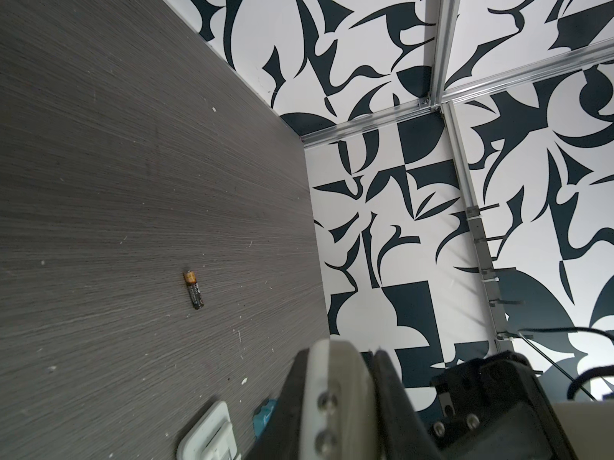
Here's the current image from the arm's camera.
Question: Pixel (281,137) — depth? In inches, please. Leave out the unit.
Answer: 25.9

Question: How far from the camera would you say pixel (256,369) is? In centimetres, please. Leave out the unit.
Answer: 41.8

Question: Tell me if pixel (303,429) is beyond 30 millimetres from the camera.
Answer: yes

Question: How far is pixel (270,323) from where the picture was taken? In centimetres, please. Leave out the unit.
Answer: 47.2

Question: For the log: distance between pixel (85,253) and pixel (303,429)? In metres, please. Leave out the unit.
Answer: 0.257

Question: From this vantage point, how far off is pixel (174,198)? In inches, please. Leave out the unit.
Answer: 13.1

